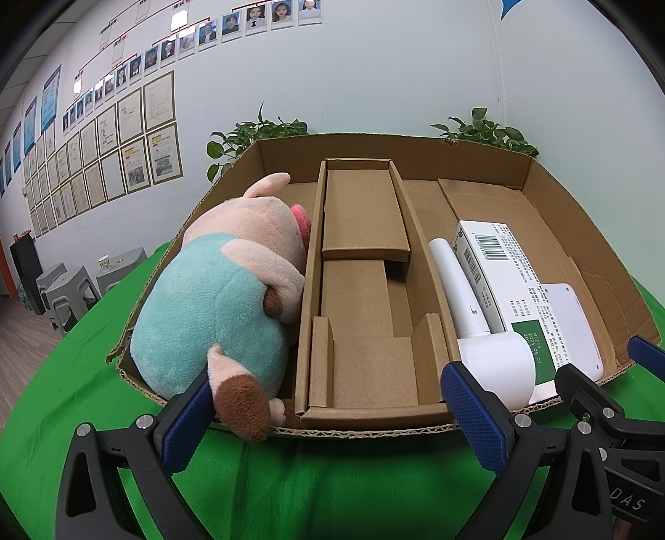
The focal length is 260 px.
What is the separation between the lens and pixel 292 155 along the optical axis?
36.3cm

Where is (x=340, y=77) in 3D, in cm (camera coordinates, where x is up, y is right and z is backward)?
(90.3, 3.9, -96.7)

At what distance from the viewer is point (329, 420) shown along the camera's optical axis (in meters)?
0.098

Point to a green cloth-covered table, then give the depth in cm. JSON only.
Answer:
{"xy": [332, 481], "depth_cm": 11.4}

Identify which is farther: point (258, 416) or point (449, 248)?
point (449, 248)

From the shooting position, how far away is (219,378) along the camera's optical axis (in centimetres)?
8.8

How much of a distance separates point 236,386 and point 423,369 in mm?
92

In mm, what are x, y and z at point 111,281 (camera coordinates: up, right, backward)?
(-44, -1292, -1108)

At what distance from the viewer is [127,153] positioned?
115.6 cm

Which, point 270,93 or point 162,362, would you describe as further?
point 270,93

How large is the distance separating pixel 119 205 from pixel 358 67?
5.701 feet

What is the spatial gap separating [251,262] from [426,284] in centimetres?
10.8

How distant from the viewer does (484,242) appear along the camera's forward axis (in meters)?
0.212

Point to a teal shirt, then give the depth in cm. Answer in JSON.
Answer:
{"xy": [223, 300], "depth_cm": 11.2}

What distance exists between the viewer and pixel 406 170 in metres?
0.369

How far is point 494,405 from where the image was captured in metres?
0.069

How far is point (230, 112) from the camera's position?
1.059 m

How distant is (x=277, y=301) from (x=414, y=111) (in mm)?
1253

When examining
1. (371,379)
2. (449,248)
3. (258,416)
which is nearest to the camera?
(258,416)
